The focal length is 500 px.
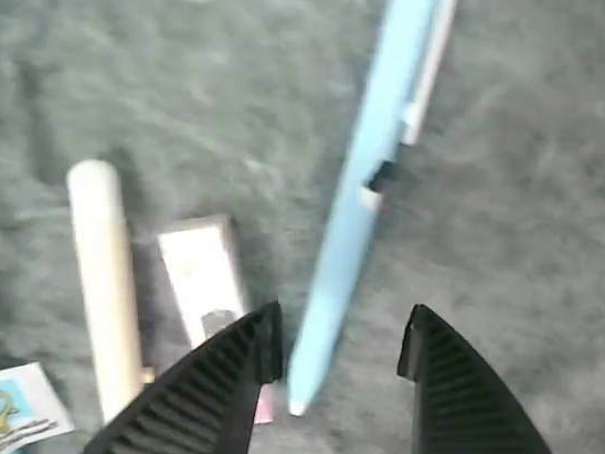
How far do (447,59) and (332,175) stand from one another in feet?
0.13

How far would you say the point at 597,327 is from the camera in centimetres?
14.4

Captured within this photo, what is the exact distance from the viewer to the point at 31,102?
0.434 ft

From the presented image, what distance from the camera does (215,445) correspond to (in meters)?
0.08

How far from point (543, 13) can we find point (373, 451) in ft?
0.44

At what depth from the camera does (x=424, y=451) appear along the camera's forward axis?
0.266 feet

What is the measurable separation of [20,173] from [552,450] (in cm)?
17.9

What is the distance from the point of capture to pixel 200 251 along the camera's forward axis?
126mm

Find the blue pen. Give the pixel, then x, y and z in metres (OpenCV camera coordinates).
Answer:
(371, 165), at (0.018, -0.016, 0.130)

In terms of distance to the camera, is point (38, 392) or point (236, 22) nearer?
point (236, 22)

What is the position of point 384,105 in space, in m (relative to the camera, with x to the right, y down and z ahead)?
(0.021, -0.031, 0.126)

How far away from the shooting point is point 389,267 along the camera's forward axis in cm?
14.2

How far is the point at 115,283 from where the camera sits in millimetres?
135

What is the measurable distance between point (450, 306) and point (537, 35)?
0.08m

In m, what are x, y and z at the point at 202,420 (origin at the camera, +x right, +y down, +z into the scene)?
(-0.018, 0.035, 0.089)

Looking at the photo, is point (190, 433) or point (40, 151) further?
point (40, 151)

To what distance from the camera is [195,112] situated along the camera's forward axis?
131 mm
